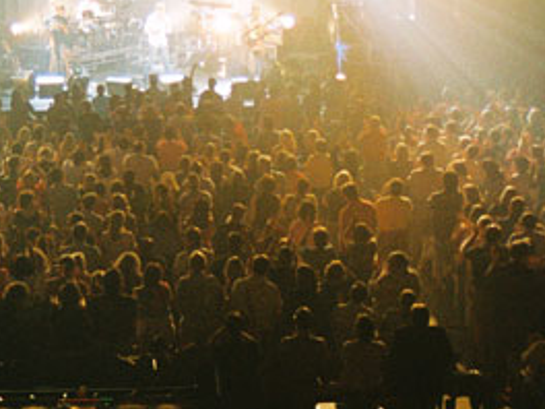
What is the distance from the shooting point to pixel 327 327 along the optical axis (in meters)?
9.23

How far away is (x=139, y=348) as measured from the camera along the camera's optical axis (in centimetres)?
899

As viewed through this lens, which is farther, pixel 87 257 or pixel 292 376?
pixel 87 257

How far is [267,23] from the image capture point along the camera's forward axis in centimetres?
3214

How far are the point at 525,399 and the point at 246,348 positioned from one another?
2368 millimetres

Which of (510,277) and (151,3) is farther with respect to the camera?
(151,3)

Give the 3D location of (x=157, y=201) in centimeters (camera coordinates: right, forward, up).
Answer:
(-108, 1117, 3)

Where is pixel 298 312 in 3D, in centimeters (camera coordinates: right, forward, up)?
(16, 798, -72)

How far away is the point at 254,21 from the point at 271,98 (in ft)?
45.1

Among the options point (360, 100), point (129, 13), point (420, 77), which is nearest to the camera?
point (360, 100)

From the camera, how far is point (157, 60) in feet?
117

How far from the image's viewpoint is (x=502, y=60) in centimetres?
2533

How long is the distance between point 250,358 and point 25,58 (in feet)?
87.8

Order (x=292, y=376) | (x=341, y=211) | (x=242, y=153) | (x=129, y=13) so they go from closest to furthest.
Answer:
1. (x=292, y=376)
2. (x=341, y=211)
3. (x=242, y=153)
4. (x=129, y=13)

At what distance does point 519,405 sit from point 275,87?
12207 millimetres

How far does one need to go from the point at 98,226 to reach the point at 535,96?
14219 mm

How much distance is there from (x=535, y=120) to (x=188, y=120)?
4.91 m

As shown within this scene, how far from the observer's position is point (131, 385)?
27.8 feet

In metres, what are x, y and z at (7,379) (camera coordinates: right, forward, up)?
(-1.93, 8.51, -1.28)

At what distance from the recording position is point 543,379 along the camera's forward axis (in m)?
8.76

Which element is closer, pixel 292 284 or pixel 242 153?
pixel 292 284

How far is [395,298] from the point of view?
9.33 m

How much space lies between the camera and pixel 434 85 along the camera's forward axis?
1049 inches
